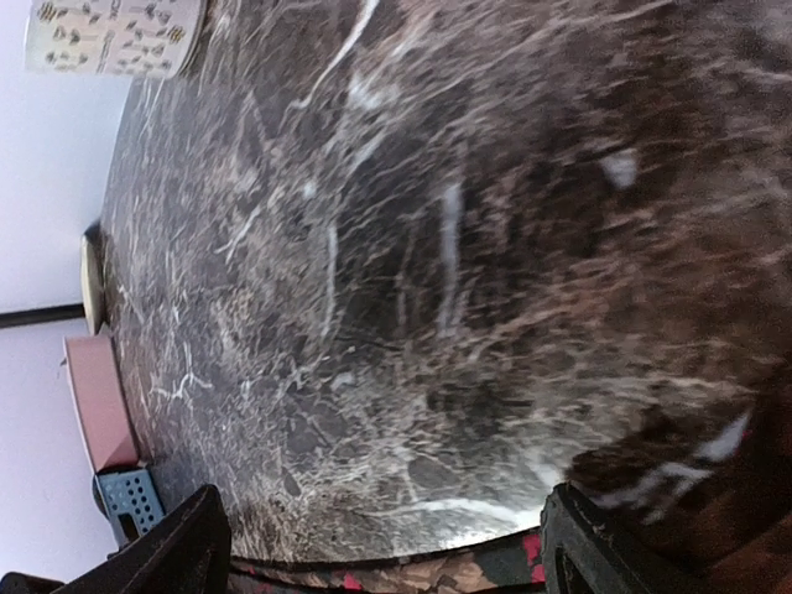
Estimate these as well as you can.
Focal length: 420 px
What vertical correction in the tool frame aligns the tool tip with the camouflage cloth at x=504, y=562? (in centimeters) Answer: down by 3 cm
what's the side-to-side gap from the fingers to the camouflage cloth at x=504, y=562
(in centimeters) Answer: right by 4 cm
